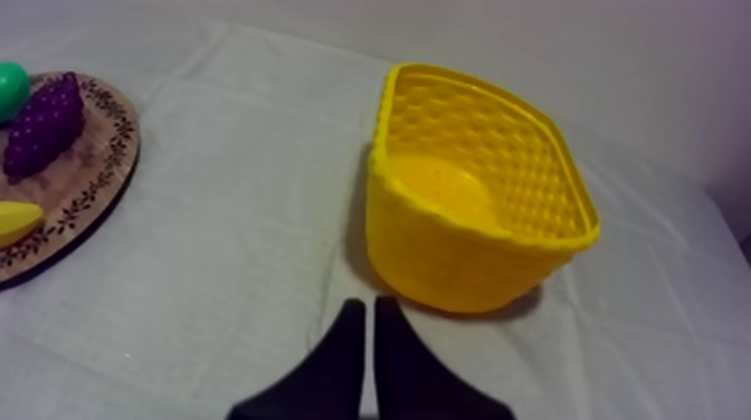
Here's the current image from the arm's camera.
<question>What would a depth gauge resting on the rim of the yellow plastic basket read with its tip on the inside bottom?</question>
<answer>10.3 centimetres</answer>
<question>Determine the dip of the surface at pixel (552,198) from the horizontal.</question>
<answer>77°</answer>
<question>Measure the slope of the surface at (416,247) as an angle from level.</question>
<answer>80°</answer>
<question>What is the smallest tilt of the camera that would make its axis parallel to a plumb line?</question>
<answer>47°</answer>
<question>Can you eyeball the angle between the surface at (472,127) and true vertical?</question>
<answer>5°</answer>
